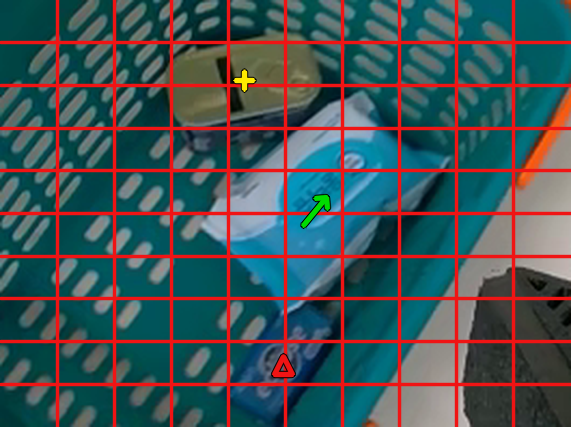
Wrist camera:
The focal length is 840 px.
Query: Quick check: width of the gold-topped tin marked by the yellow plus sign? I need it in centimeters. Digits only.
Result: 6.7
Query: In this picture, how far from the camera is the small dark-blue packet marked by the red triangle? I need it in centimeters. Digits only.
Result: 51.9
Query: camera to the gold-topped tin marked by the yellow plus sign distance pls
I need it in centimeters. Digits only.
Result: 56.2
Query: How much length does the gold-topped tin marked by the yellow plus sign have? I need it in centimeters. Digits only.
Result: 10.2
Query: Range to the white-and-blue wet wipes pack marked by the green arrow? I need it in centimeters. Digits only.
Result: 53.0
